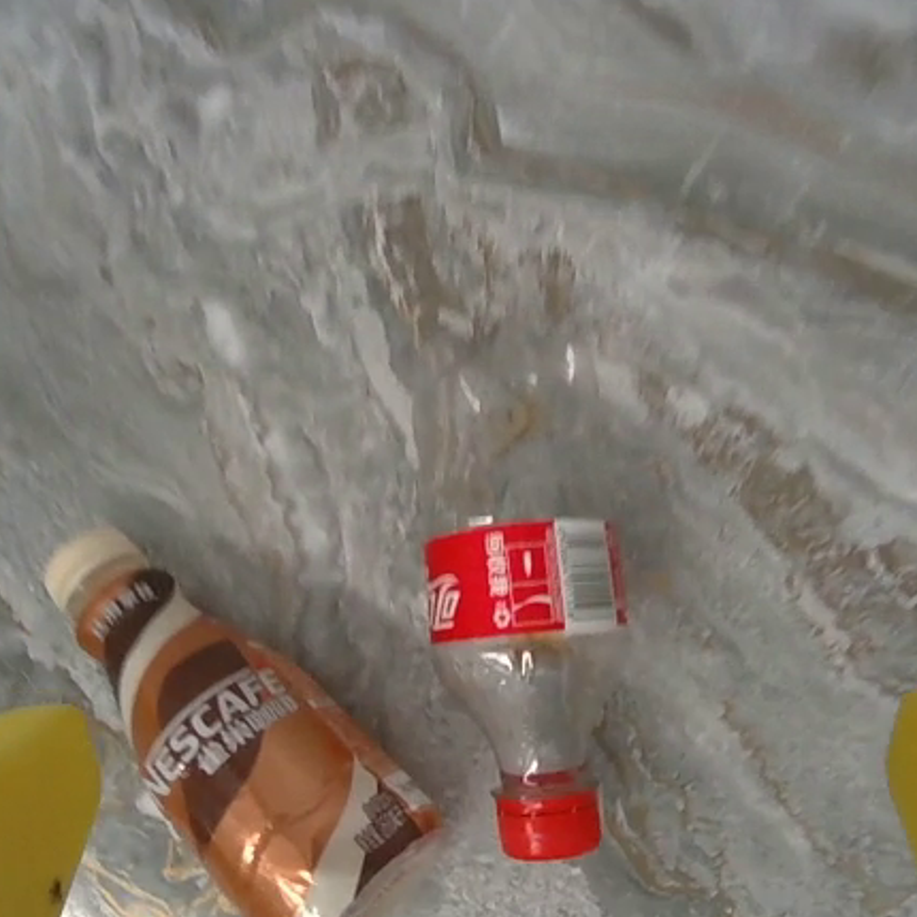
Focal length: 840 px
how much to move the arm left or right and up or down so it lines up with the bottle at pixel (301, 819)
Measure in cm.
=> 5.0 left / 12.4 down
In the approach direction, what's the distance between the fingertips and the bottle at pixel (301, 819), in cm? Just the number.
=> 9.0
